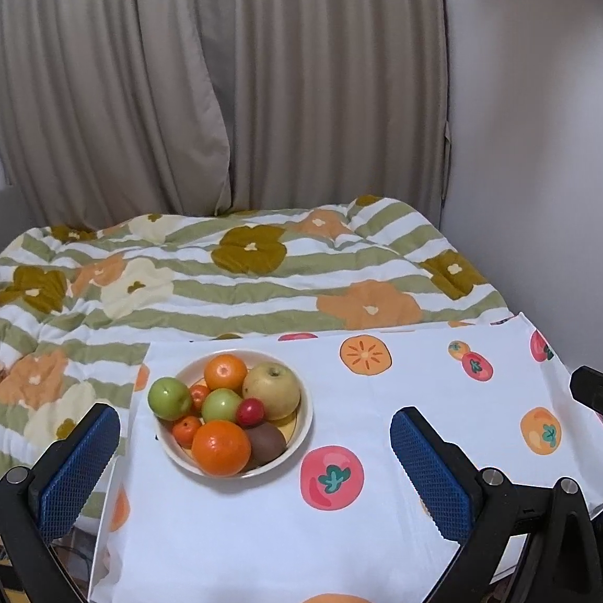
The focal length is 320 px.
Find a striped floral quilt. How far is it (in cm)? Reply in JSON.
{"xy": [259, 288], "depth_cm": 93.5}
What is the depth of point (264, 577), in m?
0.25
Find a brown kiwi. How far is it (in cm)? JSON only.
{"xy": [266, 443], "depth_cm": 33.2}
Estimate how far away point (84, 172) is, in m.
1.27
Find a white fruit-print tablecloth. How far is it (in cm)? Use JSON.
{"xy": [390, 387], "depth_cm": 42.2}
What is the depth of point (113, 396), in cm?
68.8
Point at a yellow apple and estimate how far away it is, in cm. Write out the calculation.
Location: (271, 390)
Endpoints: (250, 368), (295, 411)
Size in the image = sqrt((295 - 250)**2 + (411 - 368)**2) = 62 px
Actual size ~ 7.5 cm
Depth = focal length * actual size / size in the image = 320 * 7.5 / 62 = 38.7 cm
